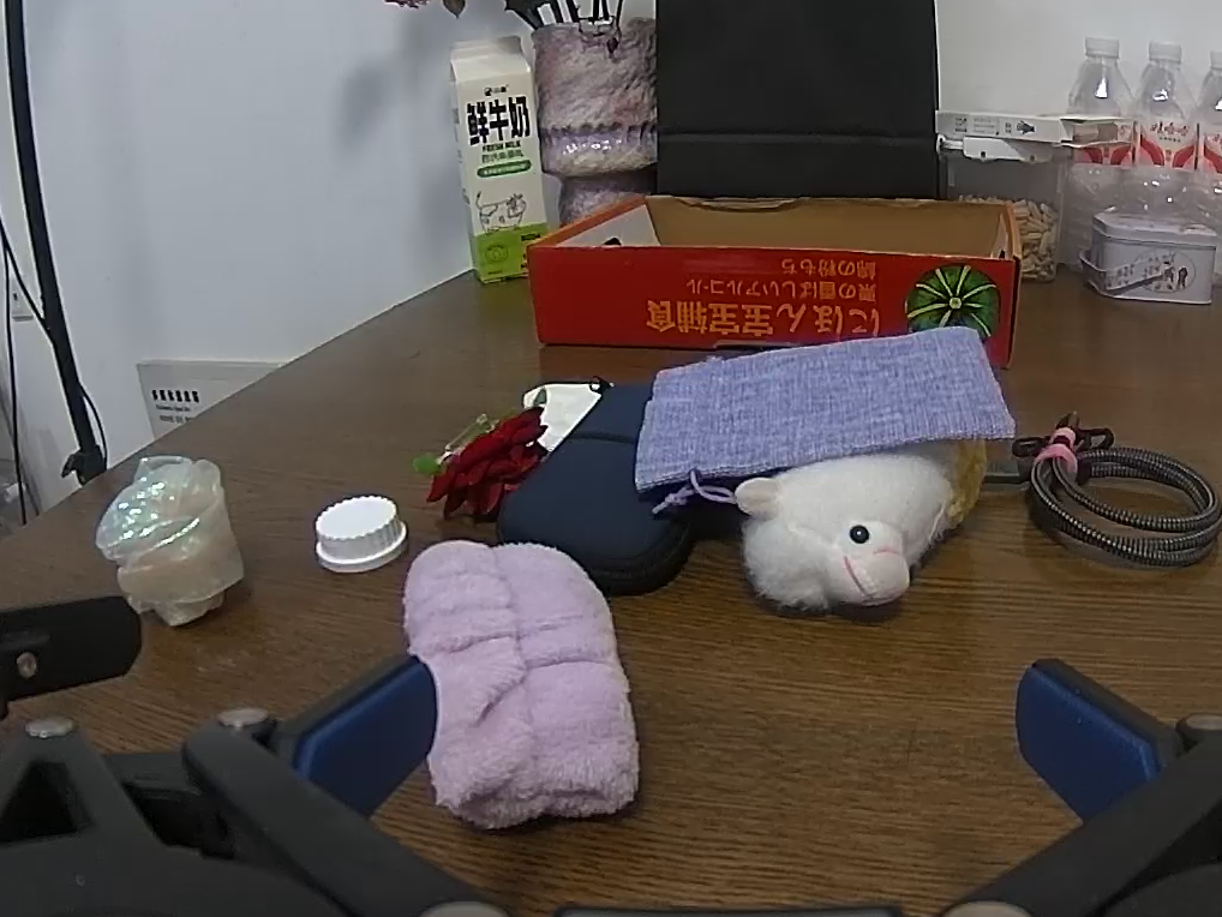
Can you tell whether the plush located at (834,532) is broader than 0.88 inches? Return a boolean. True
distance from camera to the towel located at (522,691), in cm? It's roughly 21.9 centimetres from the lens.
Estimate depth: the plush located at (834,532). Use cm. The plush located at (834,532) sits about 29.7 centimetres away.
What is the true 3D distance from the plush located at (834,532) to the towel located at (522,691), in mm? It's about 123 millimetres.
